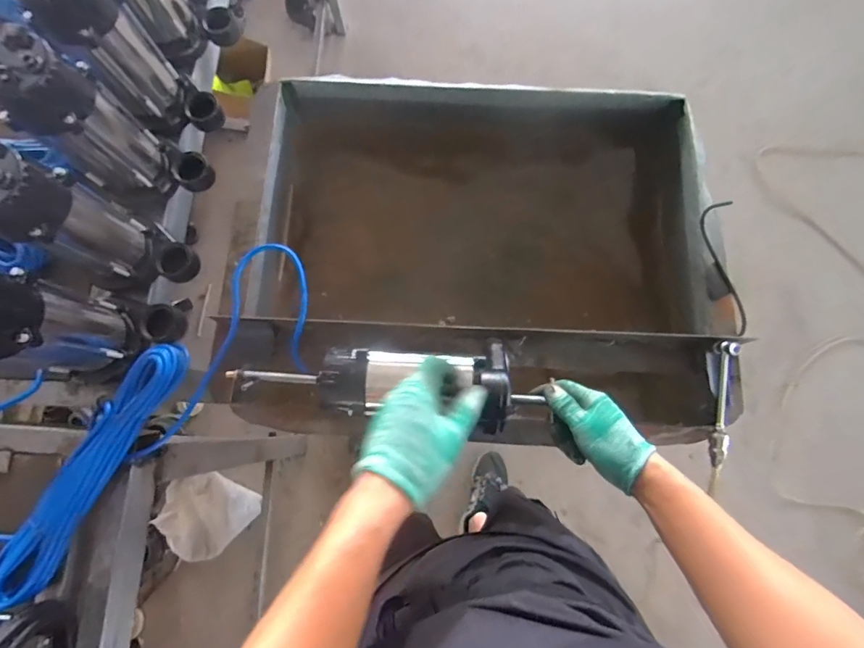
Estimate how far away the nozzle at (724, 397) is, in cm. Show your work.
Edges: (729, 340), (717, 469)
True span ≈ 17.9 cm
Span in pixels = sqrt((729 - 717)^2 + (469 - 340)^2) = 130 px
Focal length ≈ 420 px
Depth = focal length * true span / span in pixels = 420 * 17.9 / 130 = 57.8 cm
